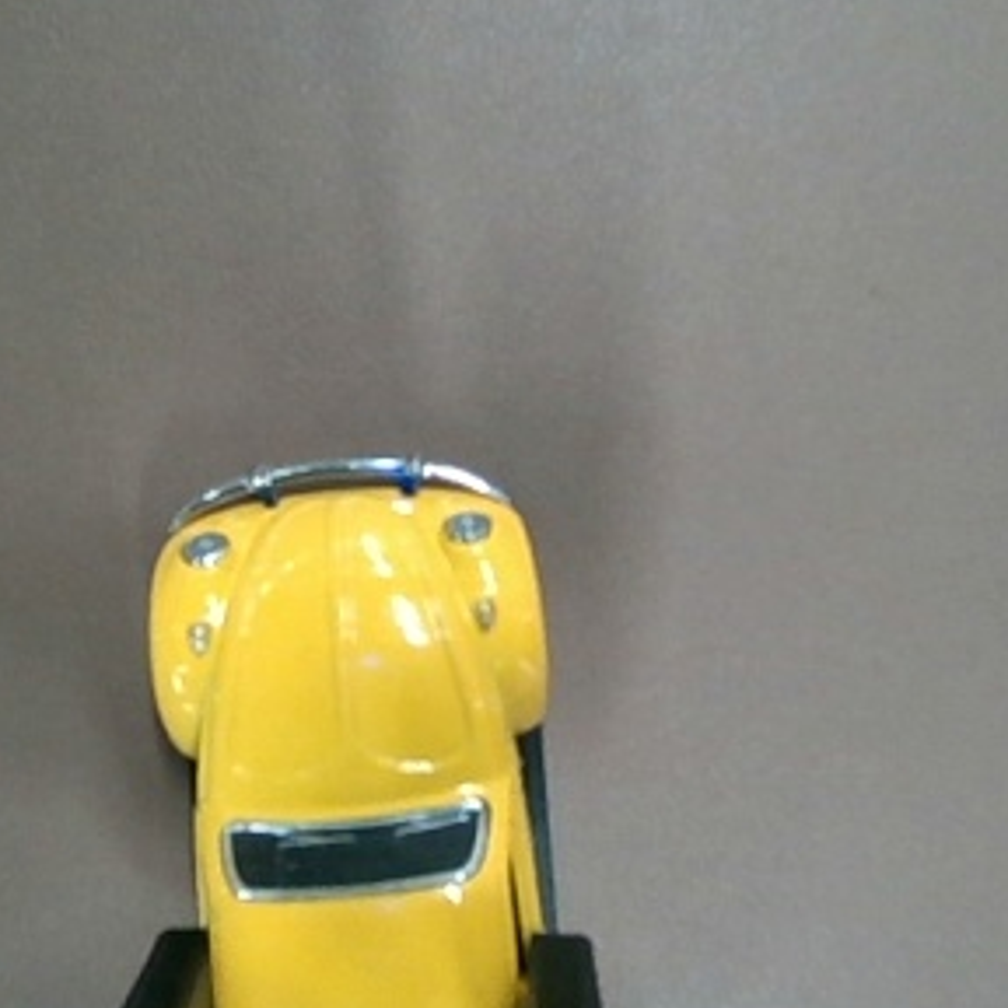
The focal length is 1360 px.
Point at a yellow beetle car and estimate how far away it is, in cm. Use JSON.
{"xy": [348, 638], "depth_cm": 14.7}
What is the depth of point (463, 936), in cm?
14.6
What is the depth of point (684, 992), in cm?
18.5
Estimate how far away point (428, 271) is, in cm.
17.0
